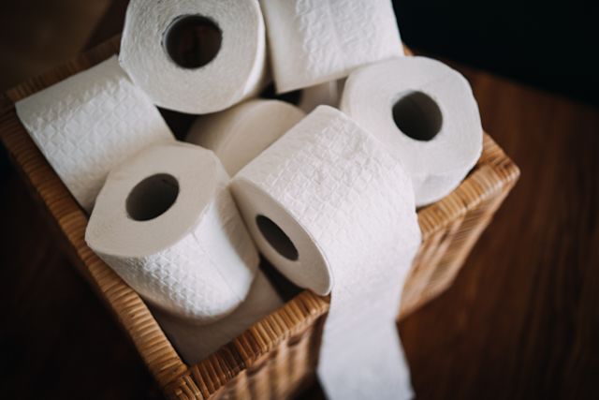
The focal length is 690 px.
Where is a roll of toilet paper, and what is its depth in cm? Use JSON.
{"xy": [175, 232], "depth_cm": 46.3}
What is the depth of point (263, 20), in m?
0.528
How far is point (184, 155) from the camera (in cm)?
50.5
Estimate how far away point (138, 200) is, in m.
0.510
